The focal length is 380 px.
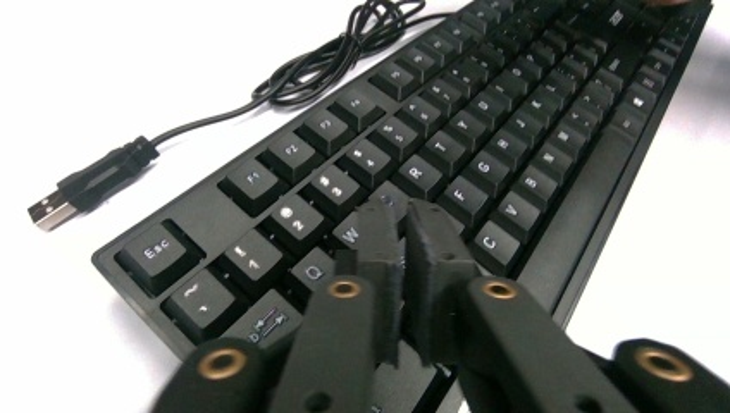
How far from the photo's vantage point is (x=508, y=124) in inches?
6.74

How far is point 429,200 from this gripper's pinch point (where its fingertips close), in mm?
37

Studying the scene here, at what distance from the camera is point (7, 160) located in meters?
0.144

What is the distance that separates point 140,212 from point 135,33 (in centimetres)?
11.8

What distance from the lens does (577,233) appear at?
14.5cm

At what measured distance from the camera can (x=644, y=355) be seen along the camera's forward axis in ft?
0.176

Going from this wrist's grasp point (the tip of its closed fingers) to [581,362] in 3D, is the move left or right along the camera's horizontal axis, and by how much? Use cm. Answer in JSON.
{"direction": "right", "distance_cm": 2.0}

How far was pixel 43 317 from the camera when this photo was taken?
115 mm

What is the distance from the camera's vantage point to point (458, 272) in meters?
0.072

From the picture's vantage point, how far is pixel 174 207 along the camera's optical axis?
124 mm

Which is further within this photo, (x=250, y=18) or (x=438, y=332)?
(x=250, y=18)

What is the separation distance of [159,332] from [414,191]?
0.095 meters

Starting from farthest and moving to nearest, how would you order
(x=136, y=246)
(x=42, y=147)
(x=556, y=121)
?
(x=556, y=121), (x=42, y=147), (x=136, y=246)

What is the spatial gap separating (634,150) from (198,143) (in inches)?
8.13

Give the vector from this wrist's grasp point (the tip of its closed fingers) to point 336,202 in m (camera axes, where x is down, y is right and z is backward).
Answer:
(-0.009, -0.020, -0.018)

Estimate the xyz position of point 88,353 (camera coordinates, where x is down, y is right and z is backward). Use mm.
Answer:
(44, -83, -112)

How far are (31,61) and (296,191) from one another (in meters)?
0.152

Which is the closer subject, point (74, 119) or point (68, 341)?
point (68, 341)

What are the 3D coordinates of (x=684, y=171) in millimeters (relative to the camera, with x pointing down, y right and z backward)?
(-19, 172, -200)

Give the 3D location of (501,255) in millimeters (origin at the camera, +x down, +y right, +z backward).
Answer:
(17, 48, -132)

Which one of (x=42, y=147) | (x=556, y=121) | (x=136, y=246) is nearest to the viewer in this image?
(x=136, y=246)

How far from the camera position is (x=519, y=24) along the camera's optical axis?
221mm

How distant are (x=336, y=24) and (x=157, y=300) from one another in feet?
0.626

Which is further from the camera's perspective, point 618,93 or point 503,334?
point 618,93

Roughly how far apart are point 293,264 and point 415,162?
0.204 ft

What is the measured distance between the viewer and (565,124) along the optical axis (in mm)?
178

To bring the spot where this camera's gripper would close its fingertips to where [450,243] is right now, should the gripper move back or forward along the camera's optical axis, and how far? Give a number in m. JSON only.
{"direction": "back", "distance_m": 0.035}
